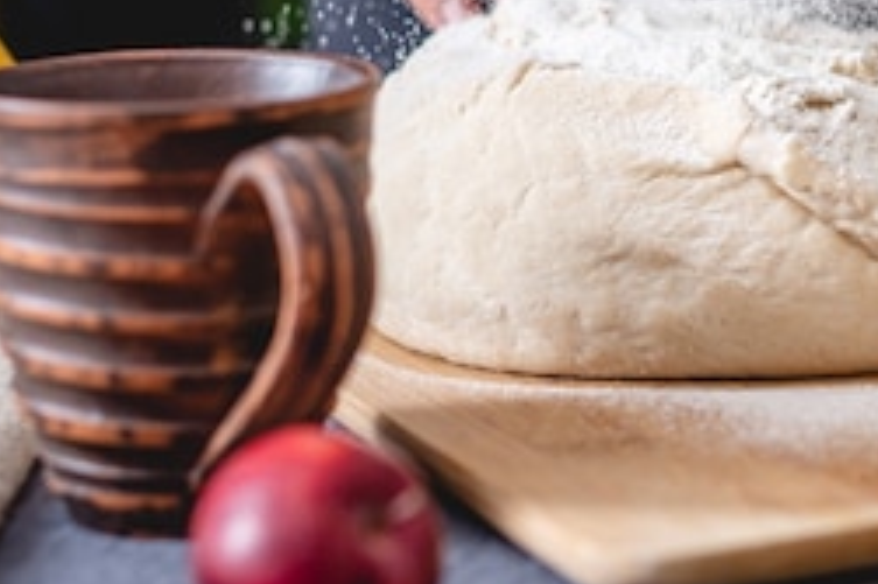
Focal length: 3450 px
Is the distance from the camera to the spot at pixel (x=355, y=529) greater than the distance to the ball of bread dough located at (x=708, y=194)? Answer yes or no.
no
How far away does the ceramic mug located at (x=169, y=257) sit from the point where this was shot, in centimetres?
73.7 centimetres
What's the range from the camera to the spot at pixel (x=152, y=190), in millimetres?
735 millimetres
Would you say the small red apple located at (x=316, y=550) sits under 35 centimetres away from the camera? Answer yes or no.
no
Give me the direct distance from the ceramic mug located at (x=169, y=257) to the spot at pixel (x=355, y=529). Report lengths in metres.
0.094 metres
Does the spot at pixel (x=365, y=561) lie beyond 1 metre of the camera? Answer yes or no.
no
